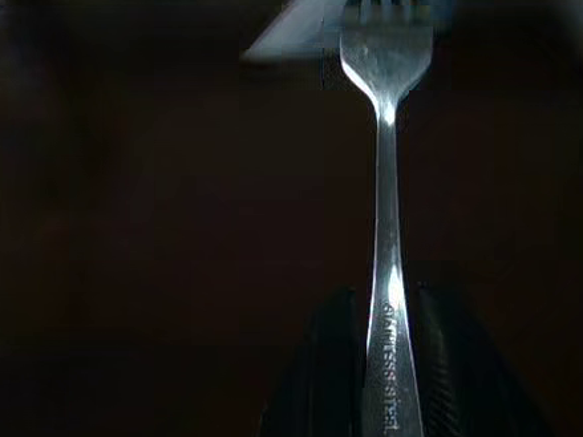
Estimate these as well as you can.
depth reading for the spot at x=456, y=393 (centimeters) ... 7
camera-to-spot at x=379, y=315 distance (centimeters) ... 11
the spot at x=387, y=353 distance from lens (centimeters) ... 10
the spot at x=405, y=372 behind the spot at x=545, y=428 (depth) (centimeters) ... 3
